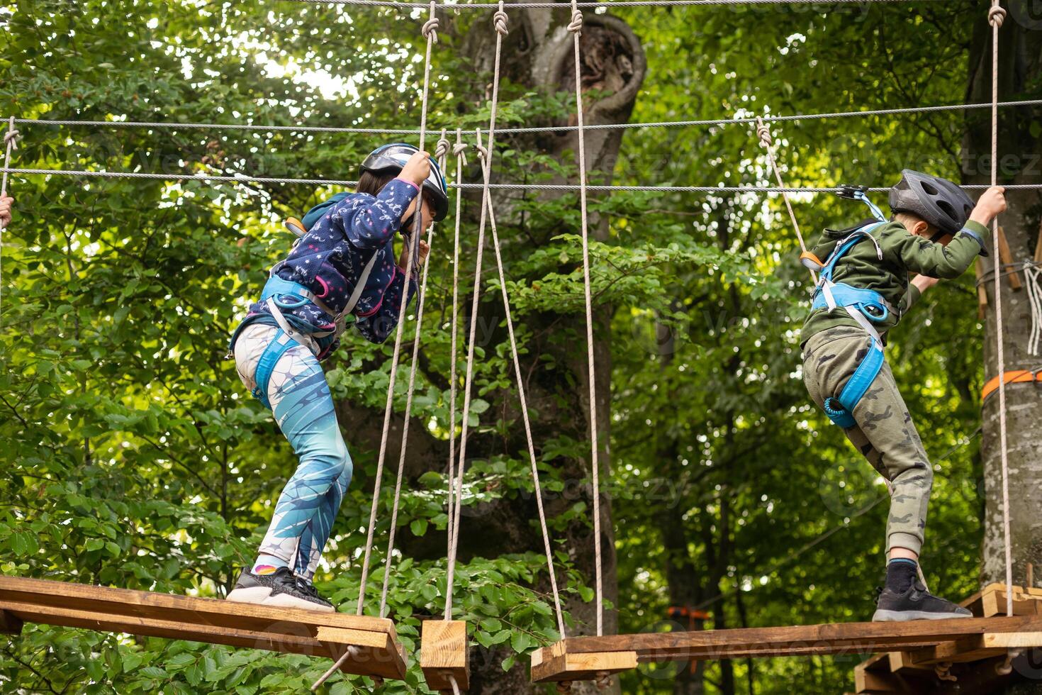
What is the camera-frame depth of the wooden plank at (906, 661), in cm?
438.7
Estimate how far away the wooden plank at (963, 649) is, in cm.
358.6
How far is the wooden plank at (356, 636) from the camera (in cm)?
292.0
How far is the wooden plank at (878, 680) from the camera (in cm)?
464.8
